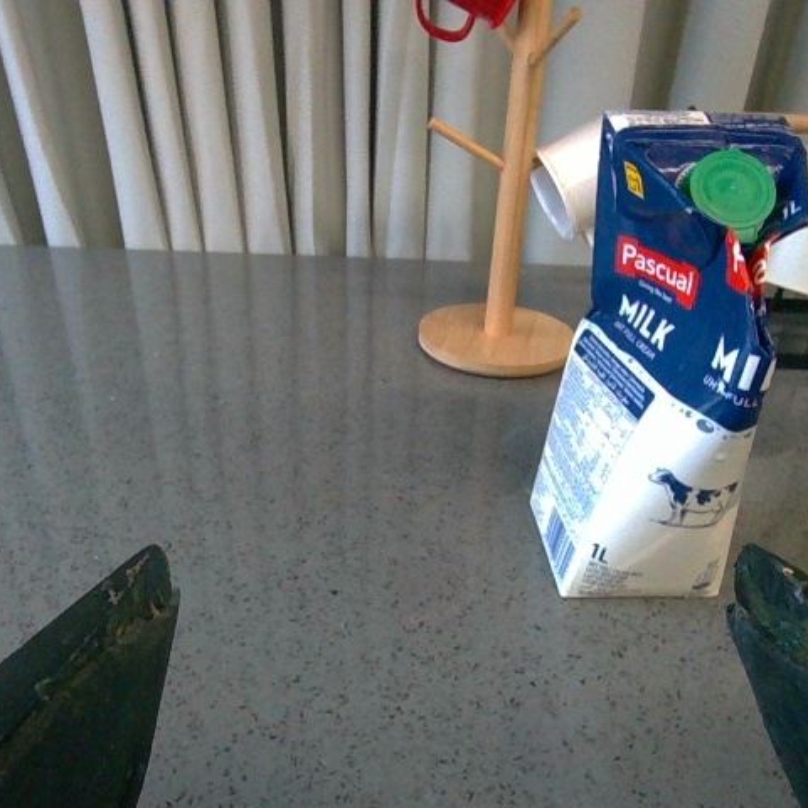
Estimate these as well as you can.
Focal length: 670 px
Q1. If the green cap at pixel x=729, y=186 is going to bump into the wooden mug tree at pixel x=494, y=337 by moving sideways, it has to move which way in the picture, right or left?
A1. left

Q2. A list sorted from nearest to farthest from the camera puts the wooden mug tree before the green cap at pixel x=729, y=186. Is that order correct or wrong?
A2. wrong

Q3. If the camera's view of one object were obstructed by the other after lining them up, which would be doing the obstructing, the wooden mug tree or the green cap at pixel x=729, y=186?
A3. the green cap

Q4. If the photo were a map with north at the top, would the green cap at pixel x=729, y=186 be south of the wooden mug tree?
A4. no

Q5. Discarding the one that sits higher in the picture, which of the green cap at pixel x=729, y=186 or the wooden mug tree is kept?
A5. the wooden mug tree

